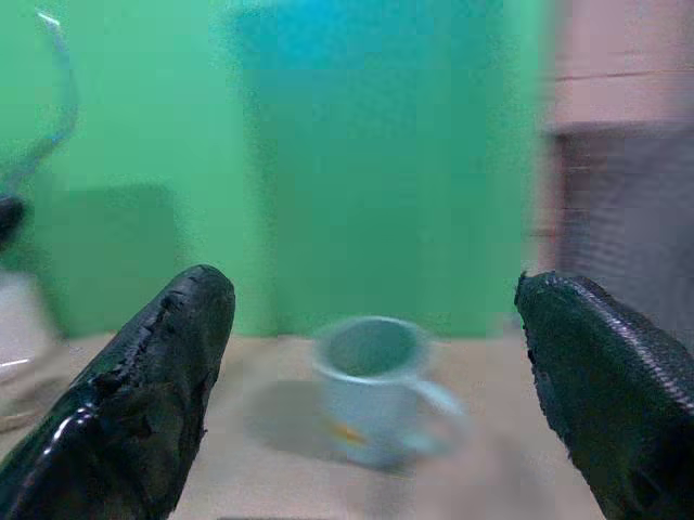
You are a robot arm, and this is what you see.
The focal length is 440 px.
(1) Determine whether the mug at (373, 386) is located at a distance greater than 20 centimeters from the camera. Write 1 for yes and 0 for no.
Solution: 1
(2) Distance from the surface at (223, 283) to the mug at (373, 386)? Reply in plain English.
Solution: distance from the mug at (373, 386) to the surface at (223, 283) is roughly 17.5 centimeters
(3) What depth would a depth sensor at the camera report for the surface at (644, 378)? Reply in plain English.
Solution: The z-distance from the camera to the surface at (644, 378) is 6.1 centimeters.
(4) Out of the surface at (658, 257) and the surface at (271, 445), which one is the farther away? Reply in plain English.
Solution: Between the surface at (271, 445) and the surface at (658, 257), the one that lies farther from the camera is the surface at (658, 257).
